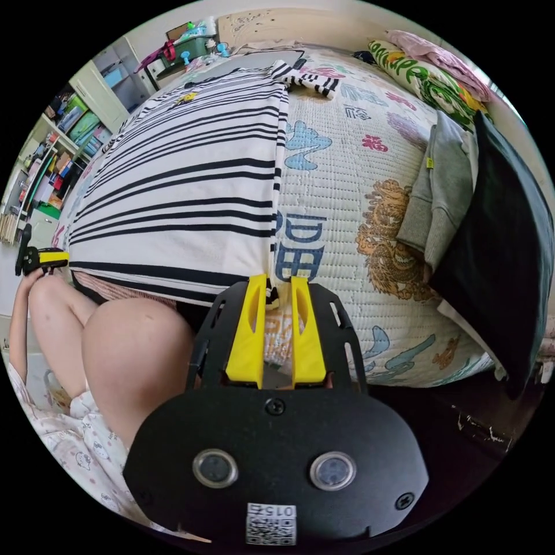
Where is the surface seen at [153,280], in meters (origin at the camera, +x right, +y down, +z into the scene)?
(-0.201, -0.004, 0.219)

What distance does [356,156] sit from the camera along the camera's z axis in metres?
0.243

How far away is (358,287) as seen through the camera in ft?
0.721

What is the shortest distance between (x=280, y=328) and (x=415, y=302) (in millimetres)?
224

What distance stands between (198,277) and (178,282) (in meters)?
0.034

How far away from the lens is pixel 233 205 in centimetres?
22.2

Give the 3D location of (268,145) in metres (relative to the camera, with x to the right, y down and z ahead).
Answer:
(-0.018, -0.248, 0.233)

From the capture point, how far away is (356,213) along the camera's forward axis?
0.754ft

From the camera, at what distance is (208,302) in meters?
0.217

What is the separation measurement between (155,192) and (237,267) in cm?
23.2

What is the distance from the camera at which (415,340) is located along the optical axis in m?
0.209

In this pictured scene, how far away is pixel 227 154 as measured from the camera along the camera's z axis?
0.748 feet

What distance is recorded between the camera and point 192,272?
0.218m

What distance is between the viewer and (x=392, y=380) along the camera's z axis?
0.233 meters

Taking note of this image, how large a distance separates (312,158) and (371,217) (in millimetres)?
150

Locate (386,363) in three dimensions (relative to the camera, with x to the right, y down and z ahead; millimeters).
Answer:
(181, 134, 219)

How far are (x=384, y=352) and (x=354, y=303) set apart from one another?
101mm

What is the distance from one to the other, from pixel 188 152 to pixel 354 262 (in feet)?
1.204
